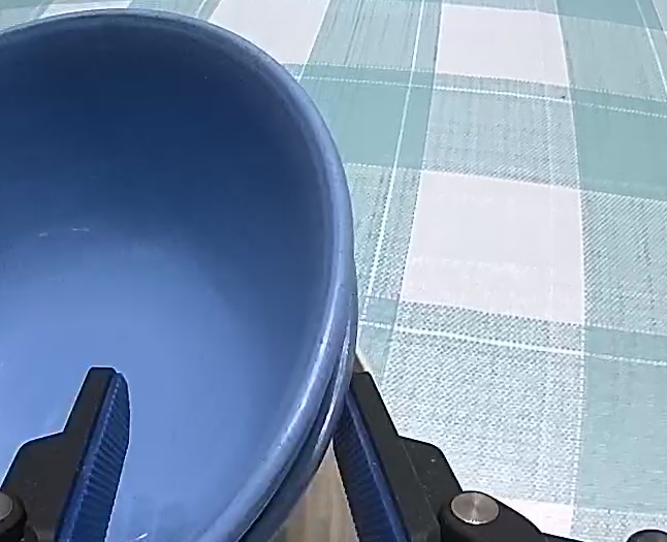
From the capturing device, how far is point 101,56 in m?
0.163

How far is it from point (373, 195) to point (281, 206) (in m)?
0.148

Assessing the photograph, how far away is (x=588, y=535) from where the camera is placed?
0.635 ft

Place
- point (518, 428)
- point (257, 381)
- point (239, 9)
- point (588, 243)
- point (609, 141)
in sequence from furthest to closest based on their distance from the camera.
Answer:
point (239, 9) > point (609, 141) > point (588, 243) > point (518, 428) > point (257, 381)

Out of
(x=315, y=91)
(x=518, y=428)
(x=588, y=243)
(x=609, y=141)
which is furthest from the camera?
(x=315, y=91)

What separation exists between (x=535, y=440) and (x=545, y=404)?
0.049 feet

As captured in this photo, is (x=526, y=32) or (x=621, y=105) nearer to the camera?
(x=621, y=105)

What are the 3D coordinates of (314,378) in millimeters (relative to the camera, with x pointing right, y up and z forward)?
(-3, -16, 94)

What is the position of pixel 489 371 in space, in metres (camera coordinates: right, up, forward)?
(0.060, -0.038, 0.234)

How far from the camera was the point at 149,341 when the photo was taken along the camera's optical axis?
0.585ft

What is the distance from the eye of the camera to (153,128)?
17.0cm

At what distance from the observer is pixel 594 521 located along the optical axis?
19.6 cm

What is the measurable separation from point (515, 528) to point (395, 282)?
185 millimetres

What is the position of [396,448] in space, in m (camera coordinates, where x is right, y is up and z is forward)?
(0.010, -0.027, 0.095)

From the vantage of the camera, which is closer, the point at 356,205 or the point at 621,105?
the point at 356,205

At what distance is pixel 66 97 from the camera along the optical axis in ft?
0.564

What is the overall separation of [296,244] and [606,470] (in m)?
0.149

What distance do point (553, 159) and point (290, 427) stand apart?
246 millimetres

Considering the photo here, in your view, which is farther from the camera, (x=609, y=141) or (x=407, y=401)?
(x=609, y=141)

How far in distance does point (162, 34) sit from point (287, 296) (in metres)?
0.076

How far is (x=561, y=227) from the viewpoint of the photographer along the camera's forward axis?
270 millimetres

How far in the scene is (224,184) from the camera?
6.45 inches

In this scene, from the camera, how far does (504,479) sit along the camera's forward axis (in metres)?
0.209
